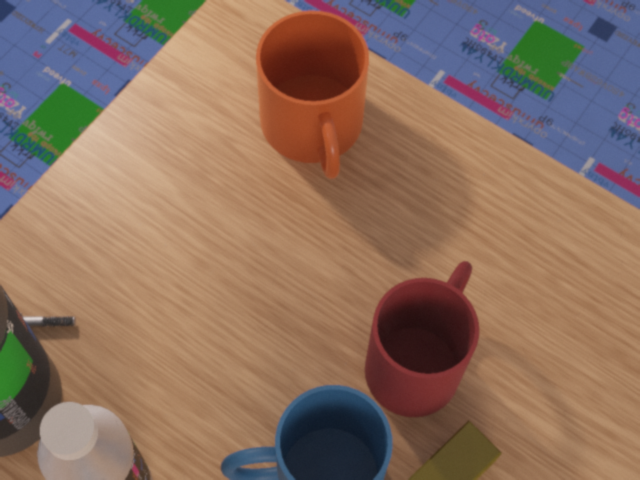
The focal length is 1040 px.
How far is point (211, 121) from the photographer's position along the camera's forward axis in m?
0.856

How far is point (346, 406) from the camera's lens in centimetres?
68.9

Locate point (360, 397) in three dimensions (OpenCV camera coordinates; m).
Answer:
(0.026, 0.099, 0.658)

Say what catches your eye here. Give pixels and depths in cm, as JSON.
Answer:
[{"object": "bolt", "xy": [50, 321], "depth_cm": 77.0}, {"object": "mug", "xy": [312, 73], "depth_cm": 87.0}]

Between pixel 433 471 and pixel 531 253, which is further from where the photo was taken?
pixel 531 253

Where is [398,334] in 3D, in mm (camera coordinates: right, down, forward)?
(58, 70, 777)

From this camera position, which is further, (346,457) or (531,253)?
(531,253)

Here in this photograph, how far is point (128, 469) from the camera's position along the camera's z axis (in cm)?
63.4

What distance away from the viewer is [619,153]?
1666mm

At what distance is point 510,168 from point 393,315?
18.1 cm

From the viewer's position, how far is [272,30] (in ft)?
2.599

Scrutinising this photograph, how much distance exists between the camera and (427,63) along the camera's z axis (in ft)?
5.685

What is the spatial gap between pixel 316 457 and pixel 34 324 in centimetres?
23.0

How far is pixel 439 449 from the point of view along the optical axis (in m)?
0.717

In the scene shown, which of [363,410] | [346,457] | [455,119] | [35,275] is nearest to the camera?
[363,410]

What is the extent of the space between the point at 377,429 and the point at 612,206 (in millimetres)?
289

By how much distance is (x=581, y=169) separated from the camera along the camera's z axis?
5.423 feet

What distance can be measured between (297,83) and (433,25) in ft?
3.118
